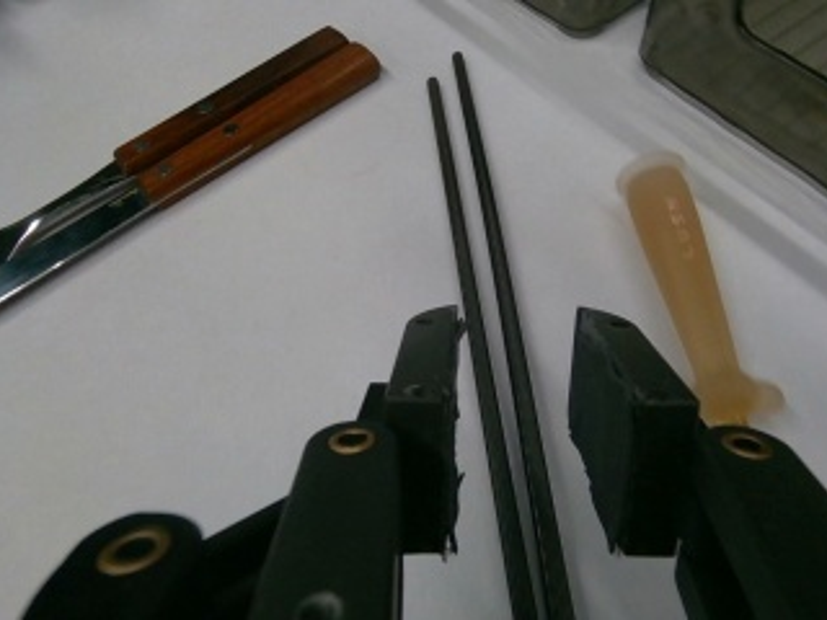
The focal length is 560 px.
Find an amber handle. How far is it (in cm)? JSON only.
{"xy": [161, 140], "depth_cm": 20.1}
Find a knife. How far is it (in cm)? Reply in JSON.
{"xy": [290, 89], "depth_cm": 20.8}
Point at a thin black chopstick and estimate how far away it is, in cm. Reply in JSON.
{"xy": [515, 556], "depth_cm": 13.2}
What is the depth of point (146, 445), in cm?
15.7
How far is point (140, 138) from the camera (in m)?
0.203
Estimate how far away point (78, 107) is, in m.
0.232
